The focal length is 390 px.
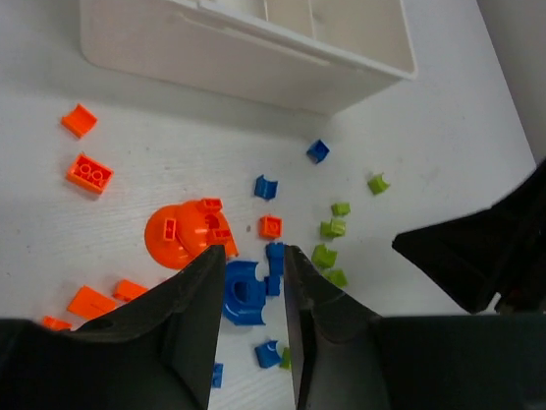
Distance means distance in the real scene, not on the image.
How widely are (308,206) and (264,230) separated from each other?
0.197ft

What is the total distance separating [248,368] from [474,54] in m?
0.609

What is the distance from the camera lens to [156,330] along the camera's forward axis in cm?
6.9

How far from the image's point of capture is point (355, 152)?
403 millimetres

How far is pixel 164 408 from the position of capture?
7.2 centimetres

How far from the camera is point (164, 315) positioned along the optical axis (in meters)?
0.080

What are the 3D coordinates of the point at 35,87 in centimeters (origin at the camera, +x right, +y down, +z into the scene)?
(-15.7, -7.8, 25.4)

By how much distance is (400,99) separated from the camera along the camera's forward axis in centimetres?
47.2

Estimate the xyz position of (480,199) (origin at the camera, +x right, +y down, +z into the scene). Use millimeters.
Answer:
(278, -8, 511)

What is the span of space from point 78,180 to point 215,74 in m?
0.127

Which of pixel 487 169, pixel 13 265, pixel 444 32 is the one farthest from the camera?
pixel 444 32

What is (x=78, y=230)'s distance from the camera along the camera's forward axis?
0.244 metres

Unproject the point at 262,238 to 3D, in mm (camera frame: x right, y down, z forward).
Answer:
(-8, 27, 315)

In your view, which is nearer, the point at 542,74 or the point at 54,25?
the point at 54,25

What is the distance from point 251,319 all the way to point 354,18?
1.013ft

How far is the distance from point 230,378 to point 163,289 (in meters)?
0.200

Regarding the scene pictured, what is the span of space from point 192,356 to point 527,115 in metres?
0.762

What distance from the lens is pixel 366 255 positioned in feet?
1.219

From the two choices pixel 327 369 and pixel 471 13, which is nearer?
pixel 327 369

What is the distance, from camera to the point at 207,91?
0.323 m

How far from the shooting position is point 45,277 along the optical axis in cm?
22.8

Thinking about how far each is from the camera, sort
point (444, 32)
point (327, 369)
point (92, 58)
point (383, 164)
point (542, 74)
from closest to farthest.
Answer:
point (327, 369)
point (92, 58)
point (383, 164)
point (444, 32)
point (542, 74)

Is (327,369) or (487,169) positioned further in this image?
(487,169)
